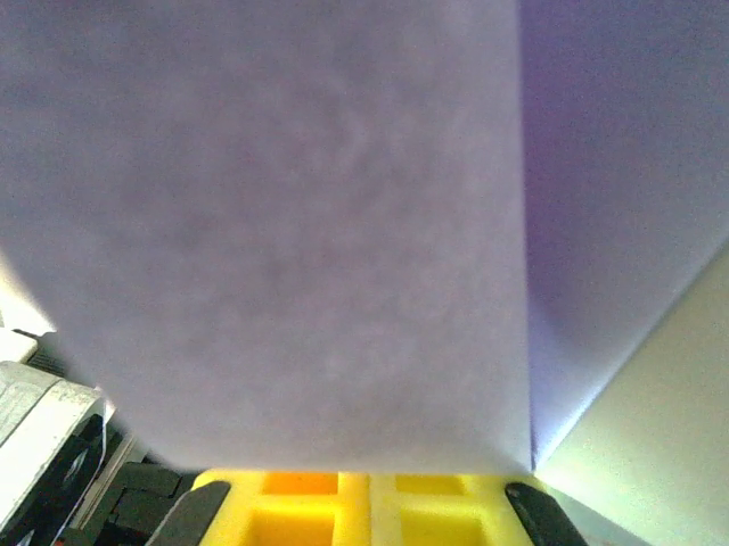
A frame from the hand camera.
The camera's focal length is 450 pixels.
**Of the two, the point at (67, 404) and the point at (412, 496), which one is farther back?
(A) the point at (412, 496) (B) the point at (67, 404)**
(B)

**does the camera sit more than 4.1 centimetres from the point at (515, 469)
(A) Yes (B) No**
(A)

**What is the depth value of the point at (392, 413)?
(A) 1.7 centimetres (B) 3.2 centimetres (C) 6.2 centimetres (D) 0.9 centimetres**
(C)

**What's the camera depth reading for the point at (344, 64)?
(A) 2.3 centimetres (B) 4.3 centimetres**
(B)

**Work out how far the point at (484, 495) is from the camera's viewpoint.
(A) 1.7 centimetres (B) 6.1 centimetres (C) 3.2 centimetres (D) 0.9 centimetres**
(B)

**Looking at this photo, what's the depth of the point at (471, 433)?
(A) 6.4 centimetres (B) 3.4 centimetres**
(A)

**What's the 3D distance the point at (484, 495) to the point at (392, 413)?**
1.7 centimetres

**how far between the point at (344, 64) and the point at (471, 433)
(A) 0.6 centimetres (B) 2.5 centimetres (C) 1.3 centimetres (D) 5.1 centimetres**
(D)

